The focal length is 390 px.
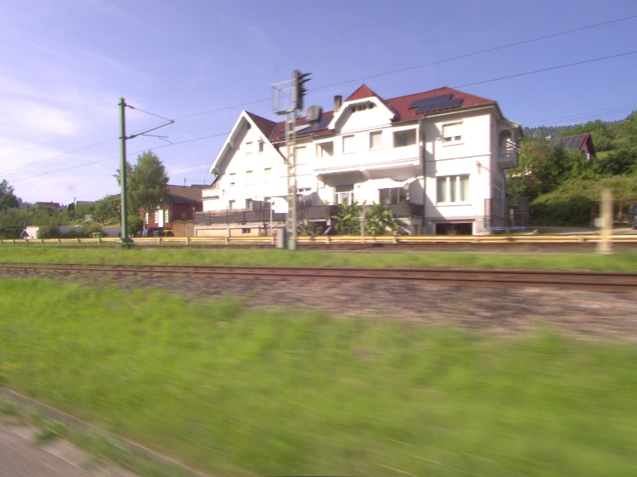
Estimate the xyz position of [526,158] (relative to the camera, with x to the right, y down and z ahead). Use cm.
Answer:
(2120, -787, 4043)

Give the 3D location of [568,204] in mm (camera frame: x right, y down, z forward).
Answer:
(23674, -3086, 37499)

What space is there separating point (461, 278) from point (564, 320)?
2.36 meters

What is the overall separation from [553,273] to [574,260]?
7.69ft

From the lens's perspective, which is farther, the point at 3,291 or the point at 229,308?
the point at 3,291

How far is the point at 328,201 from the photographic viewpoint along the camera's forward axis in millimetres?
33163

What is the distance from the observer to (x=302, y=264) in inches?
443

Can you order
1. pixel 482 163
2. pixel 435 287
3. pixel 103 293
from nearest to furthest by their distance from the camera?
pixel 435 287 < pixel 103 293 < pixel 482 163

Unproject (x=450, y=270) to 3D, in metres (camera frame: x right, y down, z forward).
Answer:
(2.68, 0.63, 8.02)

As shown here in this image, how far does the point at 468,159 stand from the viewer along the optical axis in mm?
27454

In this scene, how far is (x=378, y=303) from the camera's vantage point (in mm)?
5845

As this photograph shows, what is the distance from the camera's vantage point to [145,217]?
169 feet

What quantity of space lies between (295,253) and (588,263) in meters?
8.15

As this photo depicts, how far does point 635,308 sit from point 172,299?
23.4ft

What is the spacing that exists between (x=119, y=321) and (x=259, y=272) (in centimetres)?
399

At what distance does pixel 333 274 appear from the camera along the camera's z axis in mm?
9197

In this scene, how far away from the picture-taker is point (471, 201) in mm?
27397

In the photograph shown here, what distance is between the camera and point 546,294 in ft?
17.8

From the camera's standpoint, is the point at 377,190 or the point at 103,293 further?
the point at 377,190

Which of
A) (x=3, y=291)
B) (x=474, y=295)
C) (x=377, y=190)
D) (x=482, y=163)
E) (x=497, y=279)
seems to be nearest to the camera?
(x=474, y=295)

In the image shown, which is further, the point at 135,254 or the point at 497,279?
the point at 135,254

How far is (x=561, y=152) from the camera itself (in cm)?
4116

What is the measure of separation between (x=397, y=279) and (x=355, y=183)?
25.5 m
